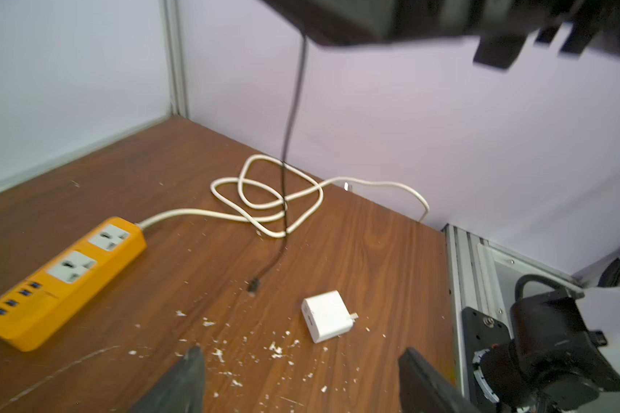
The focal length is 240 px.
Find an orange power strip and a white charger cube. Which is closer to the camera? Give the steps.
Orange power strip: pixel (34, 309), depth ≈ 24.8 cm
White charger cube: pixel (329, 319), depth ≈ 31.5 cm
Compare the depths: 24.8 < 31.5
Closer: orange power strip
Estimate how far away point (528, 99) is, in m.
0.384
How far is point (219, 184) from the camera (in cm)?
47.9
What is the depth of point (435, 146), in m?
0.467
